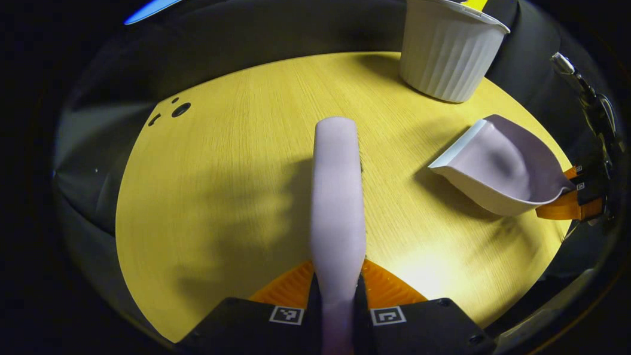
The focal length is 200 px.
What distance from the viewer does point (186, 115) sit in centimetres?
29.6

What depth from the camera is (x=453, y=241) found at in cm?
15.4

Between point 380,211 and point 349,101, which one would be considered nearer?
point 380,211

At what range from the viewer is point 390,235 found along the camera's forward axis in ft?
0.555

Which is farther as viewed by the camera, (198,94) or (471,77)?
(198,94)

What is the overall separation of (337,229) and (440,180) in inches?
6.52

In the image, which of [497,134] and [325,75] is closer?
[497,134]

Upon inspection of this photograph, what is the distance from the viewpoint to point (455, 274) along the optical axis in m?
0.135

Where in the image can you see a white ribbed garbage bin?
(450, 45)

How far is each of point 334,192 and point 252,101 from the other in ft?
0.851

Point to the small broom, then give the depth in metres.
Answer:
(337, 194), 0.115 metres

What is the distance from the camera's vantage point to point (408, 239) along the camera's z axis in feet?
0.538

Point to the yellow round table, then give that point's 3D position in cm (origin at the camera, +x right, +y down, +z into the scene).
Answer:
(214, 194), at (-12.2, 2.3, 20.6)

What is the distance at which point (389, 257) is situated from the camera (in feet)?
0.518

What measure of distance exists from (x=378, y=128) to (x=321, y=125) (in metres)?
0.130

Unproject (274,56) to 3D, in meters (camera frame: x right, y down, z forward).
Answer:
(-0.103, -0.305, 0.342)

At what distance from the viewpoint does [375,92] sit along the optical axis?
283 mm

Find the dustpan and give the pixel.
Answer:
(504, 164)

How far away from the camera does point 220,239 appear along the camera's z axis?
0.583 ft

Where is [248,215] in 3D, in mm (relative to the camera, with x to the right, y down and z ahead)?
(-71, 45, 190)

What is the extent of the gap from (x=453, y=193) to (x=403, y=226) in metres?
0.083
